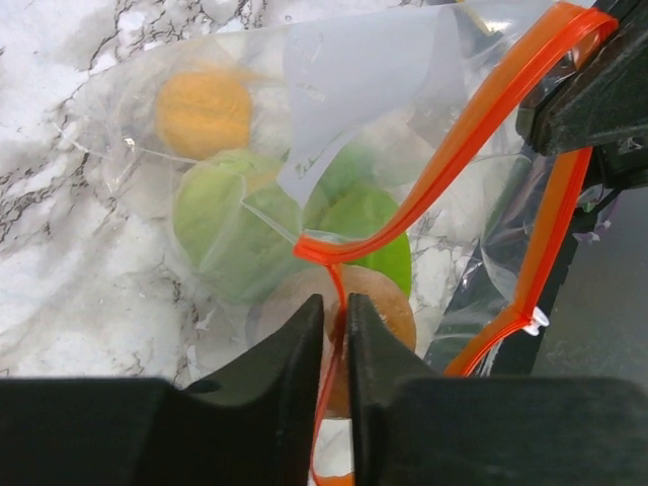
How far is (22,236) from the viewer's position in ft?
0.892

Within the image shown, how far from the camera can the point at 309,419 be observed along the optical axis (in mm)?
107

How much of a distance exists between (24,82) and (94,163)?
0.202 ft

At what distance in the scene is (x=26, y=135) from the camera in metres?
0.282

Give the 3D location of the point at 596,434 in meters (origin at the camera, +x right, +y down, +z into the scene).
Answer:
(0.020, 0.014, 0.030)

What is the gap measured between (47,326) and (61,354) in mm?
19

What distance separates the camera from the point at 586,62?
104 millimetres

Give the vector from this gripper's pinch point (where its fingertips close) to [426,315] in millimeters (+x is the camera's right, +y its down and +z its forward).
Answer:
(89, 46, 243)

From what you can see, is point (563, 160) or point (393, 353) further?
point (563, 160)

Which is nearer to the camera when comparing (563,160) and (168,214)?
(563,160)

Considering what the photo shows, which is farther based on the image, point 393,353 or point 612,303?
point 612,303

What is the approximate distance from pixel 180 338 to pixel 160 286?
3.8 centimetres

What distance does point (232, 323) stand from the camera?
31.6 centimetres

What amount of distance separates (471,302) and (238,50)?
11.97 inches

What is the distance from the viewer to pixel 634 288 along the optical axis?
54.6 cm

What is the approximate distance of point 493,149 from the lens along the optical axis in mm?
463

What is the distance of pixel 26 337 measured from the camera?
10.40 inches

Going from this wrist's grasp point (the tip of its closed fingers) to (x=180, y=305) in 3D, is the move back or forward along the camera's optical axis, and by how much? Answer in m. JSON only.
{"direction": "forward", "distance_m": 0.154}

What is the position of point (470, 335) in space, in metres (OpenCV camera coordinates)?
(0.140, 0.089, 0.409)

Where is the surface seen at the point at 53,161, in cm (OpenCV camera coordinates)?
(-16.8, -5.1, 28.6)

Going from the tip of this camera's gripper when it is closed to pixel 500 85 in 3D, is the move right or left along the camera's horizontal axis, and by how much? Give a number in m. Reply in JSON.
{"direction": "right", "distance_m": 0.037}

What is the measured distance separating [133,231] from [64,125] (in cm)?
7.9

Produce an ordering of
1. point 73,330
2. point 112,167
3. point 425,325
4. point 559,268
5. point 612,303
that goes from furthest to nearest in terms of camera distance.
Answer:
point 612,303
point 559,268
point 425,325
point 112,167
point 73,330

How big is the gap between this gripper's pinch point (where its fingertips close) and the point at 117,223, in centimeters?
20.4

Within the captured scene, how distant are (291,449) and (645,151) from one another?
441mm

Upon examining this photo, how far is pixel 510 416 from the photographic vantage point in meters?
0.031

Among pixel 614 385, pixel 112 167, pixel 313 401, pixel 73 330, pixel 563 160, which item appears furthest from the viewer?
pixel 112 167
